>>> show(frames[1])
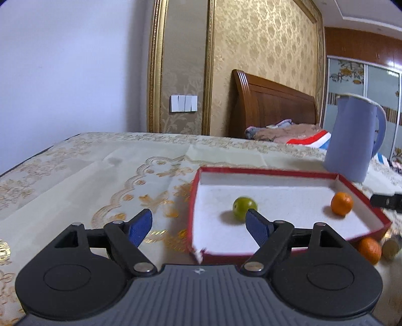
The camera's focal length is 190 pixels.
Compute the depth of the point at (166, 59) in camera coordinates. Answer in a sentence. The photo places the point at (166, 59) at a depth of 835mm.
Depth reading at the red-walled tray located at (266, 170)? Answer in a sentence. In this image, the depth of the red-walled tray located at (266, 170) is roughly 334mm.
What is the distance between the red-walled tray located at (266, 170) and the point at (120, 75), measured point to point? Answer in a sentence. The red-walled tray located at (266, 170) and the point at (120, 75) are 836mm apart.
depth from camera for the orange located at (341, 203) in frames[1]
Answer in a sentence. The depth of the orange located at (341, 203) in frames[1] is 241mm.
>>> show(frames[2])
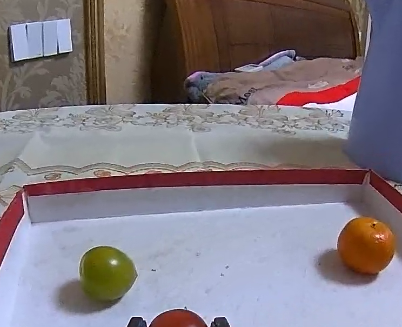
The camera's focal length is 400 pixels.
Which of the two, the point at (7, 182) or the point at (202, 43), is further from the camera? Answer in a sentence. Checking the point at (7, 182) against the point at (202, 43), the farther from the camera turns out to be the point at (202, 43).
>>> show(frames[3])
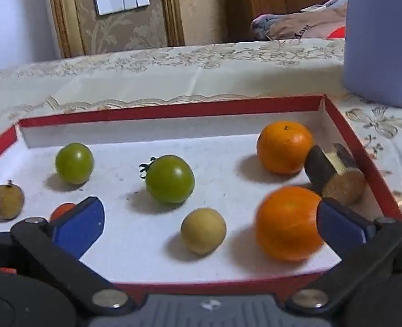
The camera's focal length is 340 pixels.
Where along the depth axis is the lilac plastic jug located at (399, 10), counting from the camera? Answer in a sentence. From the lens, the lilac plastic jug located at (399, 10) is about 289mm away.
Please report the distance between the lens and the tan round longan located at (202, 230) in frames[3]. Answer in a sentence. The tan round longan located at (202, 230) in frames[3] lies at roughly 193mm from the camera.
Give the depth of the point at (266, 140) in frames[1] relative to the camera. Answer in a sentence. The depth of the point at (266, 140) in frames[1] is 1096mm.
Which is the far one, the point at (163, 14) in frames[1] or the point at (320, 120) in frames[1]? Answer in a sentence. Measured from the camera, the farther of the point at (163, 14) in frames[1] and the point at (320, 120) in frames[1] is the point at (320, 120) in frames[1].
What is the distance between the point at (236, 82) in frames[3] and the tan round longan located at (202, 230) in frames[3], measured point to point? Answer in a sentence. Taking depth into account, the point at (236, 82) in frames[3] and the tan round longan located at (202, 230) in frames[3] are 284mm apart.
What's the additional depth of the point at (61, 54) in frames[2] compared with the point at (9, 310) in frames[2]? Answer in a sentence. Subtracting the depth of the point at (9, 310) in frames[2] from that of the point at (61, 54) in frames[2] gives 770mm.
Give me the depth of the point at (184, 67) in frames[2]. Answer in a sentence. The scene depth at the point at (184, 67) in frames[2] is 1224mm.
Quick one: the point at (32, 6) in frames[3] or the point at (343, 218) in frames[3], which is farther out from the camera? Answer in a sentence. Of the point at (343, 218) in frames[3] and the point at (32, 6) in frames[3], the one sitting further away is the point at (32, 6) in frames[3].
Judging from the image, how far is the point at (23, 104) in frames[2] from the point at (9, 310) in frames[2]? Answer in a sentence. The estimated distance from the point at (9, 310) in frames[2] to the point at (23, 104) in frames[2] is 827mm.
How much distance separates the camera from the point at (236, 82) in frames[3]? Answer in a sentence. The camera is separated from the point at (236, 82) in frames[3] by 434mm.
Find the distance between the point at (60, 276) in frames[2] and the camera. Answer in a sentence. Relative to the camera, the point at (60, 276) in frames[2] sits at a depth of 252mm.
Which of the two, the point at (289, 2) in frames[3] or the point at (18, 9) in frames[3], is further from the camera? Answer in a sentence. Comparing the point at (18, 9) in frames[3] and the point at (289, 2) in frames[3], the more distant object is the point at (289, 2) in frames[3].
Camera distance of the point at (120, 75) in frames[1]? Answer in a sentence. The point at (120, 75) in frames[1] appears at a camera distance of 799mm.
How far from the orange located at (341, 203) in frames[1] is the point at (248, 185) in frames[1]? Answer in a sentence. The straight-line distance between the point at (248, 185) in frames[1] and the orange located at (341, 203) in frames[1] is 176mm.
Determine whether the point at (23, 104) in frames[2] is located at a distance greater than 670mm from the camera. Yes.
